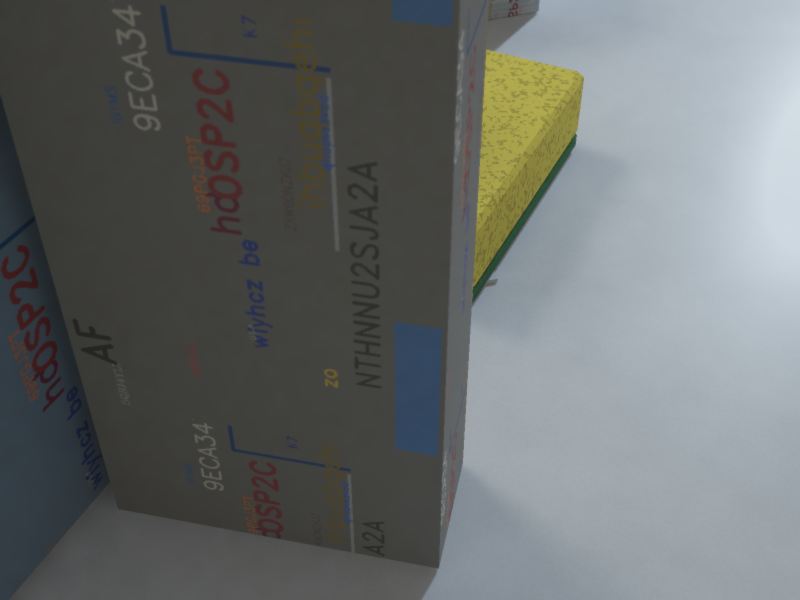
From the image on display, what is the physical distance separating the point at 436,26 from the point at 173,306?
9.6 cm

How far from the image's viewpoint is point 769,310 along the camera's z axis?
370 millimetres

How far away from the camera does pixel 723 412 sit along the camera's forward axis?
337mm

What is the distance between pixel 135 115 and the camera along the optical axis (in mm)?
215

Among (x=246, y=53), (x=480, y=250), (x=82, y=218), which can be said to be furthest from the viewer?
(x=480, y=250)

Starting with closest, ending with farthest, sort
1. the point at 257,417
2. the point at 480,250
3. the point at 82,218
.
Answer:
the point at 82,218, the point at 257,417, the point at 480,250

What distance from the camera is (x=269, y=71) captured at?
20.2 centimetres

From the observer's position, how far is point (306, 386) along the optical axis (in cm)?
25.7

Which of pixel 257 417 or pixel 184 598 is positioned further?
pixel 184 598

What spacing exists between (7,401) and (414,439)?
9.7 cm

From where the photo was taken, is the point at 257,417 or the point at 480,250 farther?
the point at 480,250

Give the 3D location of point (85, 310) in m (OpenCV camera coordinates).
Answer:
(-0.073, 0.002, 0.257)

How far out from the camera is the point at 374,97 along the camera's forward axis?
0.658 ft

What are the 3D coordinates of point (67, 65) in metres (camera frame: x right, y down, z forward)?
(-0.063, -0.045, 0.211)

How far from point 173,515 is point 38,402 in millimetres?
54

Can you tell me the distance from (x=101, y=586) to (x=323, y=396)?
0.087m

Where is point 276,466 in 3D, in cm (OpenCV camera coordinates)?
(-3.1, 4.2, 28.0)

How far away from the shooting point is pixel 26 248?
251 millimetres

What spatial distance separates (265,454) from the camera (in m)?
0.278

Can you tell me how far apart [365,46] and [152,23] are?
40mm

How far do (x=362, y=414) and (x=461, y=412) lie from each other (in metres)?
0.043

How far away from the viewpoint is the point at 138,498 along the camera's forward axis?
30.3cm

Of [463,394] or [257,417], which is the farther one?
[463,394]
